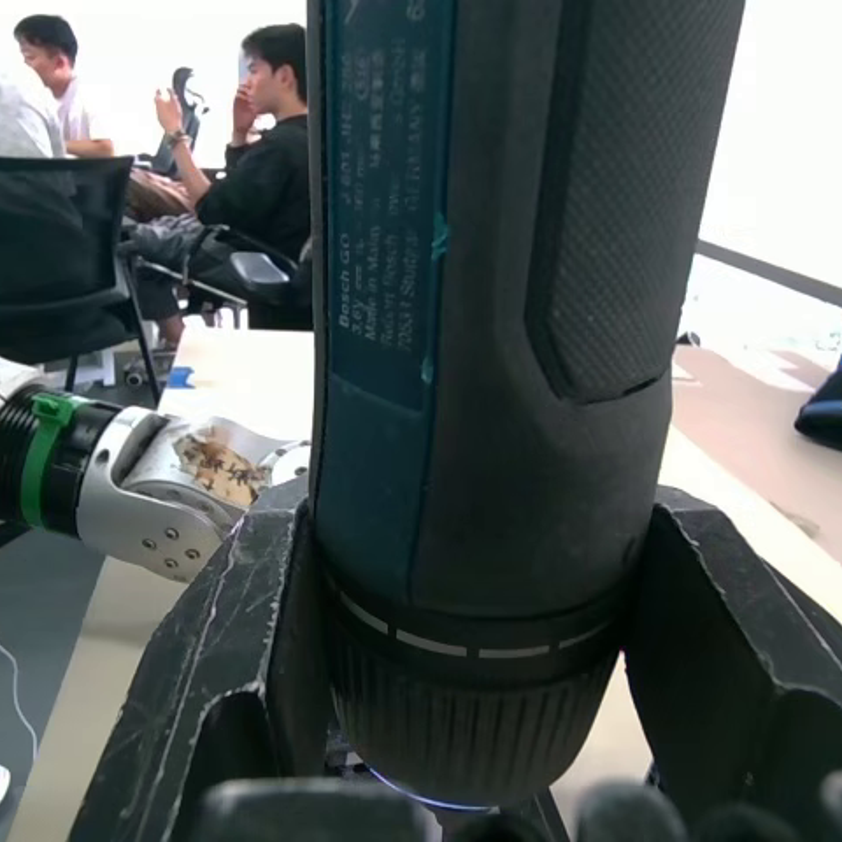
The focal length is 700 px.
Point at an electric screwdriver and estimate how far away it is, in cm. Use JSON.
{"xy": [499, 323], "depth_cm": 5.7}
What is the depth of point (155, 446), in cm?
27.5
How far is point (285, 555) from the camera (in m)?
0.069
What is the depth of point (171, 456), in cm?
26.7
